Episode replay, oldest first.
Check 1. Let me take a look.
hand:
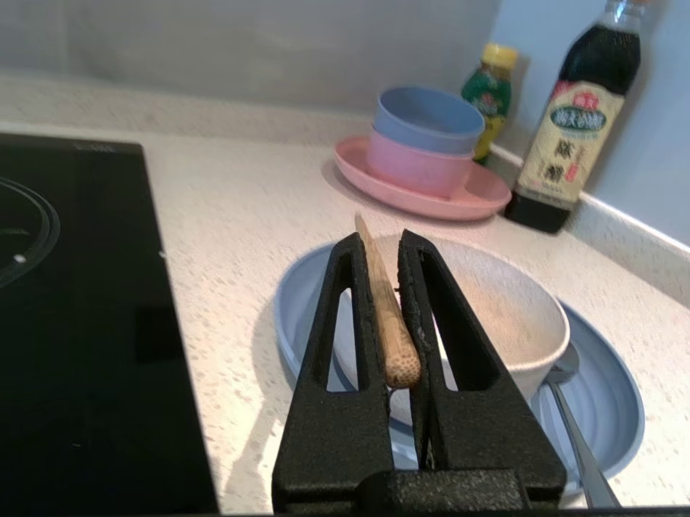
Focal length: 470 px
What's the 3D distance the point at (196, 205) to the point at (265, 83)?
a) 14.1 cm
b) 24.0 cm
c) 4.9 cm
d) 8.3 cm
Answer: b) 24.0 cm
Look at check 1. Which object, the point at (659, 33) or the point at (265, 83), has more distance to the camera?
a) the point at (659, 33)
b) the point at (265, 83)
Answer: b) the point at (265, 83)
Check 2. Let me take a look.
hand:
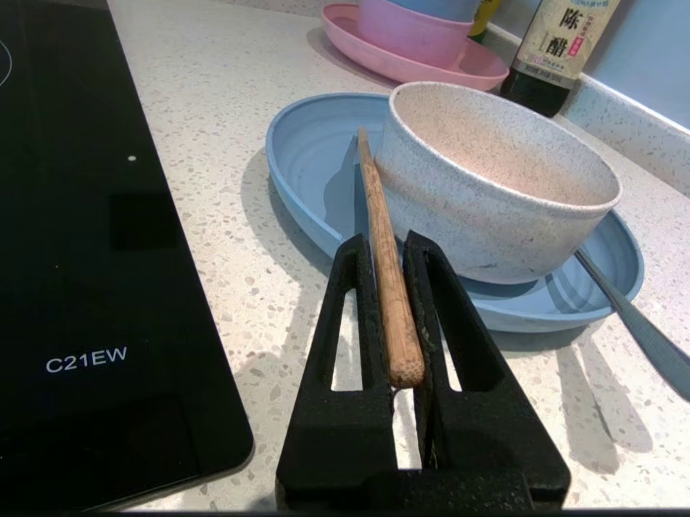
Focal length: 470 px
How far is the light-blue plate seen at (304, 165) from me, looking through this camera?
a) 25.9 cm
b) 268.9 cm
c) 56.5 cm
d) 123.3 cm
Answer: a) 25.9 cm
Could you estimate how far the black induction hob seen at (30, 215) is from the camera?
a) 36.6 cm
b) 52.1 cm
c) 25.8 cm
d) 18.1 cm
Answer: d) 18.1 cm
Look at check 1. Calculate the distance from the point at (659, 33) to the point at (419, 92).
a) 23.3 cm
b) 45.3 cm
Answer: a) 23.3 cm
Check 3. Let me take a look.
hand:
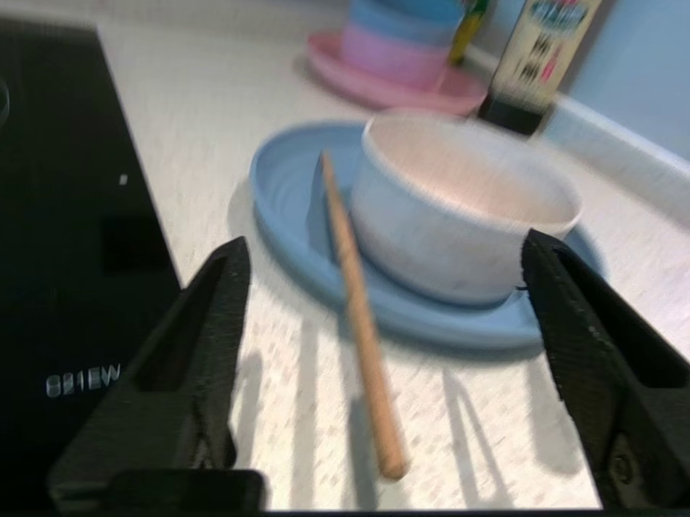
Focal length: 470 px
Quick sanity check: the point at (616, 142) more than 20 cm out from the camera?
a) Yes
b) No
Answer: a) Yes
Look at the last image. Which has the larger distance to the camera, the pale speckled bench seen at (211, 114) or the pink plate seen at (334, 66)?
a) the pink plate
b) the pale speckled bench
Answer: a) the pink plate
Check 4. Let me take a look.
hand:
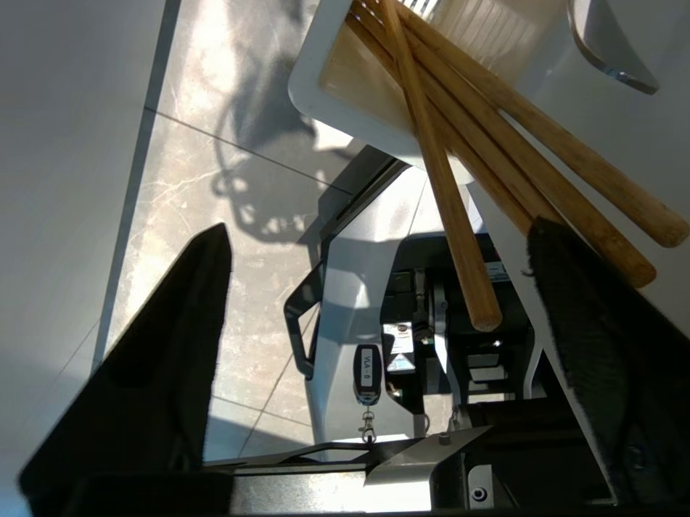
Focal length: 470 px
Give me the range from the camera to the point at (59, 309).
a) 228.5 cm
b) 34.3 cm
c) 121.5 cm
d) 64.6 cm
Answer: d) 64.6 cm
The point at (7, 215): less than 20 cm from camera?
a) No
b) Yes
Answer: a) No
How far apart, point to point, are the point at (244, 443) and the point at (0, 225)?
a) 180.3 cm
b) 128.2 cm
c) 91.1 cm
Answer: c) 91.1 cm
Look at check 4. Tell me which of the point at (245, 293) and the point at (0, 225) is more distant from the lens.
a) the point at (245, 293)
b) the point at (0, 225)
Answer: a) the point at (245, 293)
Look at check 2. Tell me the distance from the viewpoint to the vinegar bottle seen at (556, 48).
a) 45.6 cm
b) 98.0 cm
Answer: a) 45.6 cm
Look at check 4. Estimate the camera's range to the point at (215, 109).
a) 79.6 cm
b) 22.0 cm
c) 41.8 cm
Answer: a) 79.6 cm
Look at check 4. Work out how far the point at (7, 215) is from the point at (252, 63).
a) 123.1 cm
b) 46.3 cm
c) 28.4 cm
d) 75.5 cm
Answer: b) 46.3 cm
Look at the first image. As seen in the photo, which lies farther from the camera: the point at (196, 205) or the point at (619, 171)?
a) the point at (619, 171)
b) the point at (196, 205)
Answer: a) the point at (619, 171)
